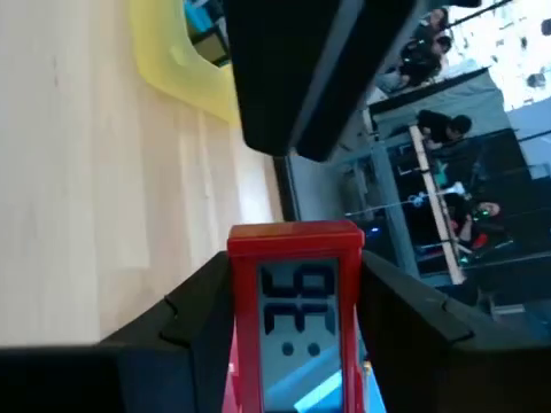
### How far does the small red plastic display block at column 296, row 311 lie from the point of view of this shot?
0.09 m

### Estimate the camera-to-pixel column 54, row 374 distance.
0.03 m

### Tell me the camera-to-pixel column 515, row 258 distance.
3.10 m

